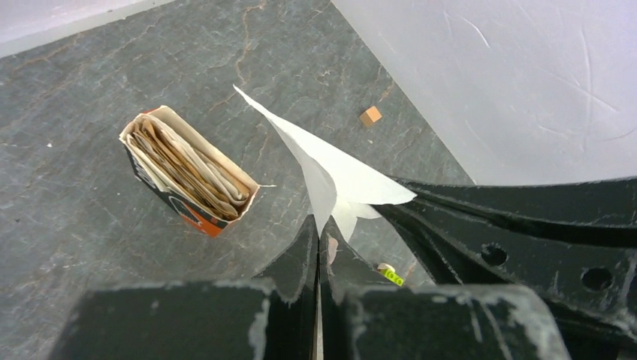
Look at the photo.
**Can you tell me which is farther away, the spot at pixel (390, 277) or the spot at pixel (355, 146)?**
spot at pixel (355, 146)

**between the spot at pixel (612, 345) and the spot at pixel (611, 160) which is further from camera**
spot at pixel (611, 160)

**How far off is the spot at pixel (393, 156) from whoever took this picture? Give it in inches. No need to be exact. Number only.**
24

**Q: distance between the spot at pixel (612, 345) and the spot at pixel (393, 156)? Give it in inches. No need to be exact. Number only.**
21

